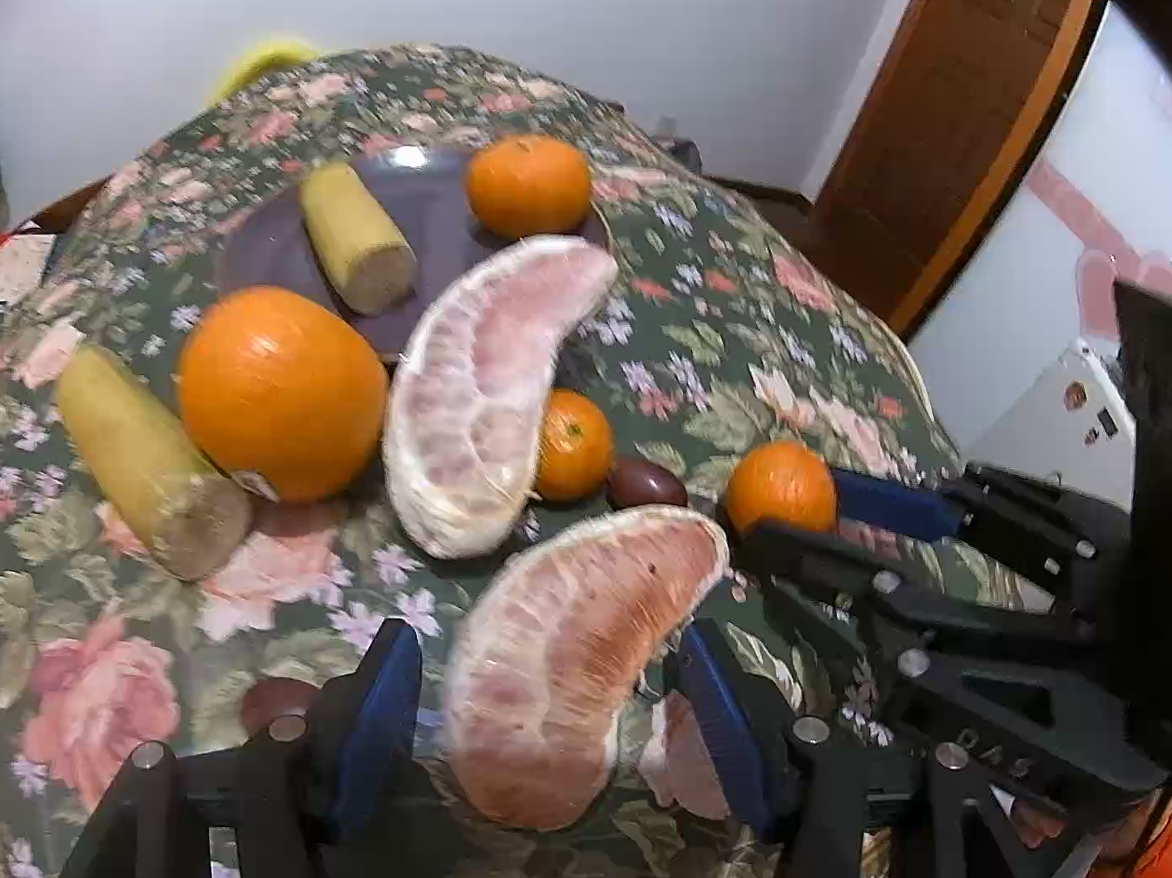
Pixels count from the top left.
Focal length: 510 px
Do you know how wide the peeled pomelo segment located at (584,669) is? Looks like 4.4 cm.
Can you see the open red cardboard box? nope
